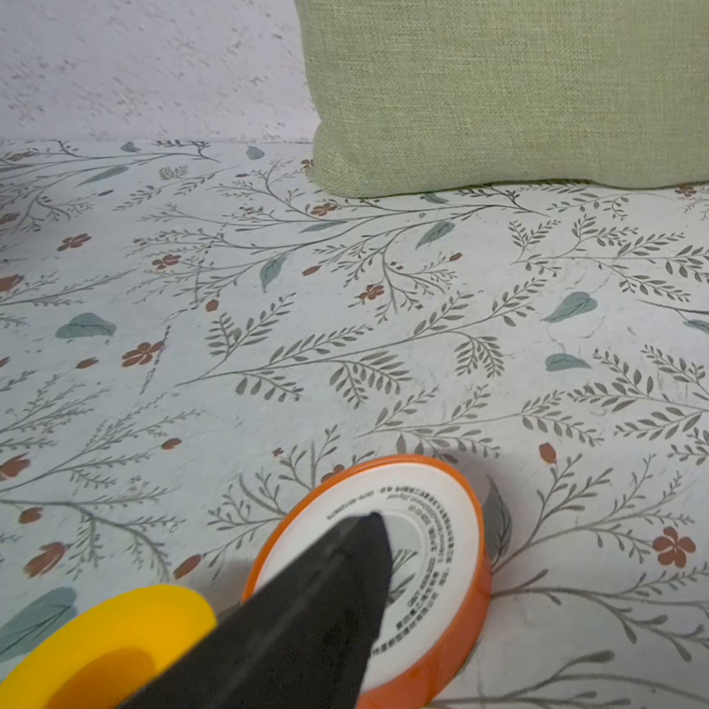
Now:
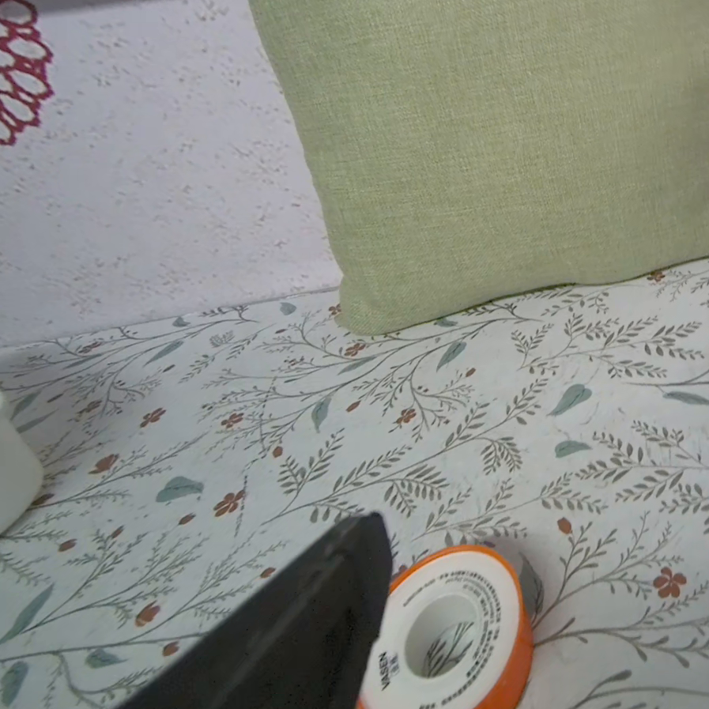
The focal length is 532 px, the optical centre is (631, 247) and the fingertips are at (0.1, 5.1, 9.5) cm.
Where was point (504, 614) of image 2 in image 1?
[458, 553]
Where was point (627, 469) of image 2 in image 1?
[632, 400]
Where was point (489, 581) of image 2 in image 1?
[444, 507]
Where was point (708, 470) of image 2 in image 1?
out of view
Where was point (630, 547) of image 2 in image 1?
[627, 494]
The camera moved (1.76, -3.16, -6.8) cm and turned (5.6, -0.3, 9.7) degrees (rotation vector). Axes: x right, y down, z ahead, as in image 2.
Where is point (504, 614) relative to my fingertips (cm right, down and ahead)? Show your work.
Match in image 1: (458, 553)
Lens distortion: small, but non-square pixels can throw off triangulation
Depth by eye ~ 23.5 cm
Right of the camera ~ -5.6 cm
Down from the camera ~ 15.2 cm
From the fingertips = (right, down, depth) - fingertips = (-5.6, 15.2, 23.5) - (0.1, 5.1, 9.5) = (-5.7, 10.1, 14.0) cm
Would the fingertips close on that exact spot? no
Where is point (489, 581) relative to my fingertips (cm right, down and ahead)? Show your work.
Match in image 1: (444, 507)
Lens distortion: small, but non-square pixels can throw off triangulation
Depth by eye ~ 24.8 cm
Right of the camera ~ -6.6 cm
Down from the camera ~ 14.5 cm
From the fingertips = (right, down, depth) - fingertips = (-6.6, 14.5, 24.8) - (0.1, 5.1, 9.5) = (-6.7, 9.4, 15.3) cm
Would the fingertips close on that exact spot? no
